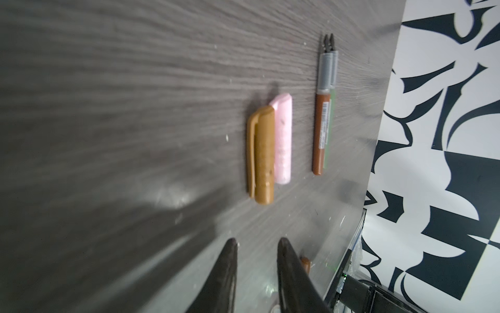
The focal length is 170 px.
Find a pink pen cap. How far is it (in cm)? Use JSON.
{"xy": [282, 102], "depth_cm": 10.9}
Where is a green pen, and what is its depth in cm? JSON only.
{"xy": [334, 51], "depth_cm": 15.4}
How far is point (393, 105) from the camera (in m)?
0.556
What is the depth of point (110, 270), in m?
0.064
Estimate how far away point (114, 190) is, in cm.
6.0
